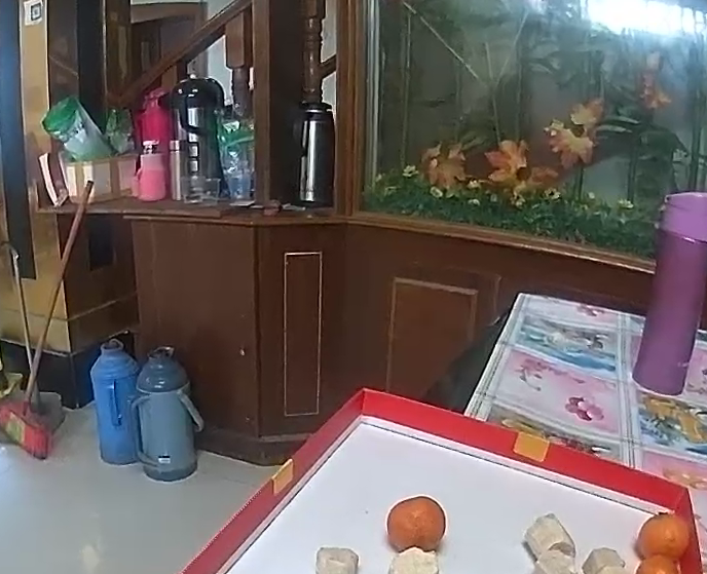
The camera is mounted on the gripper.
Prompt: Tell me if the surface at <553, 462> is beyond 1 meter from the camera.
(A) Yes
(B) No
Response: B

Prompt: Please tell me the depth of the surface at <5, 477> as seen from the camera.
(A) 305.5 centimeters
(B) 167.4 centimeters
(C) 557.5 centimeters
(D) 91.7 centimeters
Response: B

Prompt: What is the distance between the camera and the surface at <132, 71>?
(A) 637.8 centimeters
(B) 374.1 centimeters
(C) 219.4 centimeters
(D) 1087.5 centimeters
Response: C

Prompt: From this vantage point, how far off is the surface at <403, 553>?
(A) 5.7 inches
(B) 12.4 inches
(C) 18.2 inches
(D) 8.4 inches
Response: B

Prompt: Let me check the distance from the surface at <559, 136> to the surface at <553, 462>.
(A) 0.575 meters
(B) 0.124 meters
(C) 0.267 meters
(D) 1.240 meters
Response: D

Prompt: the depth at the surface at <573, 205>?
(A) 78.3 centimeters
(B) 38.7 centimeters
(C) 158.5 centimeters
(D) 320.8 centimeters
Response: C

